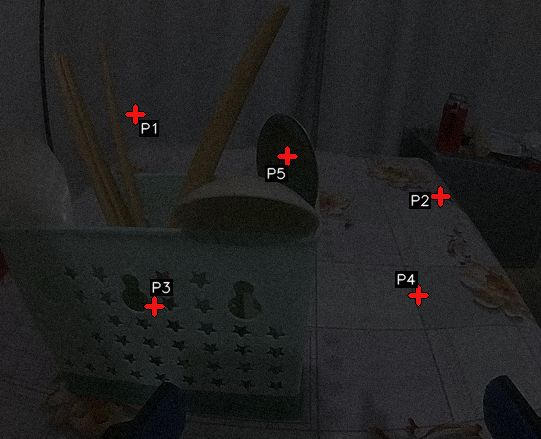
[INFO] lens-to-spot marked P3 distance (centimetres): 18
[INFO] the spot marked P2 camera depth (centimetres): 56
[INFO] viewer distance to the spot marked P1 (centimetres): 122
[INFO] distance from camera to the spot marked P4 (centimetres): 33
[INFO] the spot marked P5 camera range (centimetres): 17
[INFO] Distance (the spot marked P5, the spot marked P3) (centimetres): 10
